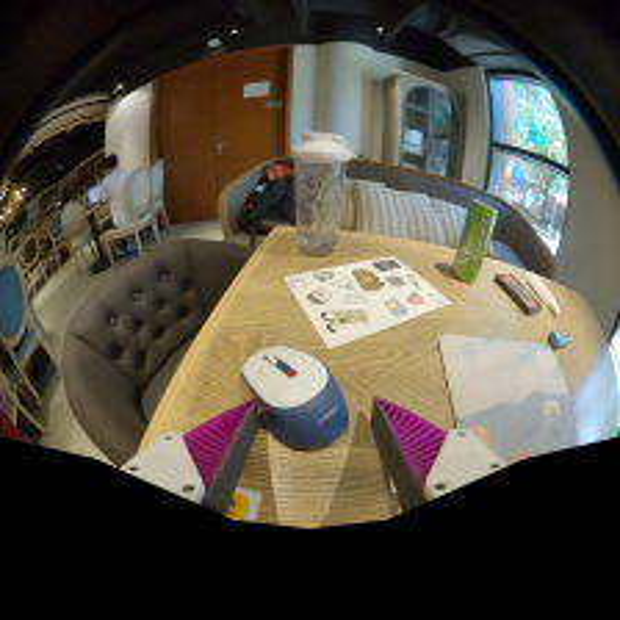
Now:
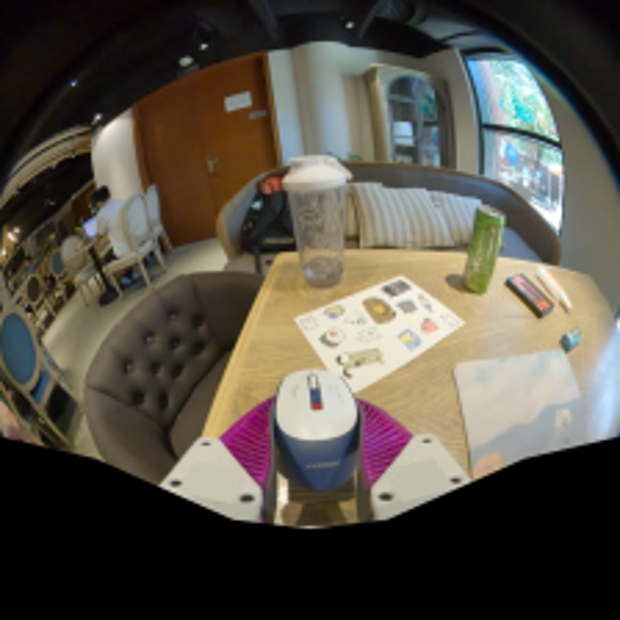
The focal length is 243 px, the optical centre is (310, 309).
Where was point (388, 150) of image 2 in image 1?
[396, 155]
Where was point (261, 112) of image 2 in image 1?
[277, 102]
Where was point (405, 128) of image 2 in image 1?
[416, 137]
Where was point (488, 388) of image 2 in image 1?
[473, 363]
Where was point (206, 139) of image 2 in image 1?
[218, 122]
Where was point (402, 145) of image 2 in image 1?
[410, 152]
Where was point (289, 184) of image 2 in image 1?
[297, 153]
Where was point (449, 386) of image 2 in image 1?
[433, 353]
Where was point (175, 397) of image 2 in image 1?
[153, 358]
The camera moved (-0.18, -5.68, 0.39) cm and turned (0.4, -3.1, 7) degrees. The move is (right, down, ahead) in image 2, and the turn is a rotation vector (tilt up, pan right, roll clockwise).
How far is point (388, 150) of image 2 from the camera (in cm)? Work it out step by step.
Match in image 1: (396, 155)
Lens distortion: too large to triangulate
Estimated depth ~ 196.9 cm
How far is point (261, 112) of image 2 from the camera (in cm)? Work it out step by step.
Match in image 1: (277, 102)
Lens distortion: too large to triangulate
Estimated depth ~ 211.9 cm
